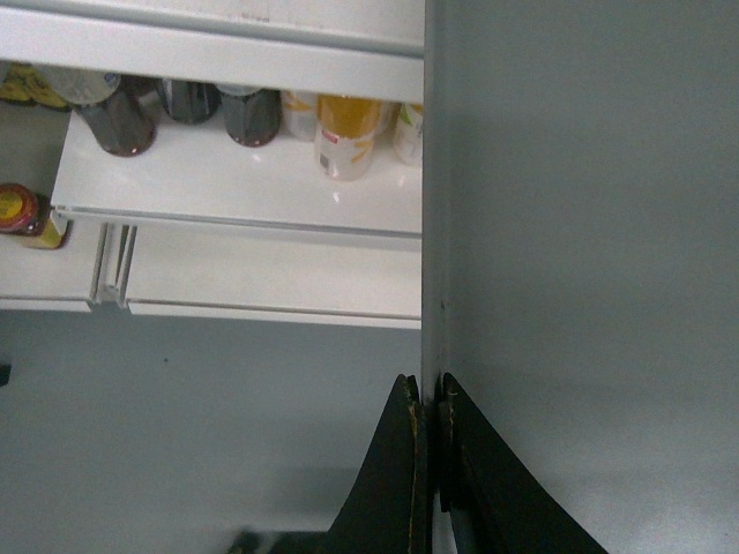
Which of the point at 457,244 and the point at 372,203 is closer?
the point at 457,244

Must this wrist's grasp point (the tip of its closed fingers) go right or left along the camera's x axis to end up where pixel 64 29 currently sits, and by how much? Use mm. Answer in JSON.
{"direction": "left", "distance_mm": 168}

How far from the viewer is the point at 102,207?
1.650ft

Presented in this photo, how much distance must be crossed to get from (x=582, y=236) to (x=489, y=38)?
0.06 m

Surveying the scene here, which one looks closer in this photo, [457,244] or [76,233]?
[457,244]

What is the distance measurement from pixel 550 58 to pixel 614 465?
0.11 metres

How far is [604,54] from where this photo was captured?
0.14m

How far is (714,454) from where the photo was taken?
0.374ft

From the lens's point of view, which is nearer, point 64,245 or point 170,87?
point 170,87

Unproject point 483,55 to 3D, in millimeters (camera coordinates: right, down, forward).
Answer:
(29, -66, 128)

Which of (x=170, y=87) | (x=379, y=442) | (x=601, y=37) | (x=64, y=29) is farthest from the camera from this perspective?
(x=170, y=87)

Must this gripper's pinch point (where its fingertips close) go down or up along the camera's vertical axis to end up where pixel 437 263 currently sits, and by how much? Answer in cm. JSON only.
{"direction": "up", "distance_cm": 2.9}

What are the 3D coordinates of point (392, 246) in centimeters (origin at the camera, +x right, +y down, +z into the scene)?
(1.5, -5.2, 54.8)

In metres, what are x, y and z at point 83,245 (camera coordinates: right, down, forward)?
(-0.465, -0.072, 0.728)

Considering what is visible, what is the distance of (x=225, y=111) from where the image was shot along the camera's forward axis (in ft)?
1.62

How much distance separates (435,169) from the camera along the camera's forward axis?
119 millimetres

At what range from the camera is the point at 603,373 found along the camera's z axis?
10.9 centimetres

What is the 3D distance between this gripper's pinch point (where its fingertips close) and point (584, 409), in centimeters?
3.9

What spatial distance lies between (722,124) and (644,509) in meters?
0.11

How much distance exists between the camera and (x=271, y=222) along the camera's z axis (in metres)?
0.52

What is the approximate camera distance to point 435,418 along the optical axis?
9.2 cm

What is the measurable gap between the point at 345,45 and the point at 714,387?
22.5 cm

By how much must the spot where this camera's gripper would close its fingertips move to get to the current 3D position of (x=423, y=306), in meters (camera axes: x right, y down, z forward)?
(0.001, -0.019, 0.003)

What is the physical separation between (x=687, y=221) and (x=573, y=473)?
75mm

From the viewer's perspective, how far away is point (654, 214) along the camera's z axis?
4.77 inches

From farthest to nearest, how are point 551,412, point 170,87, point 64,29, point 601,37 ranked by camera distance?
point 170,87, point 64,29, point 601,37, point 551,412

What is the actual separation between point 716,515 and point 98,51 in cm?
32.0
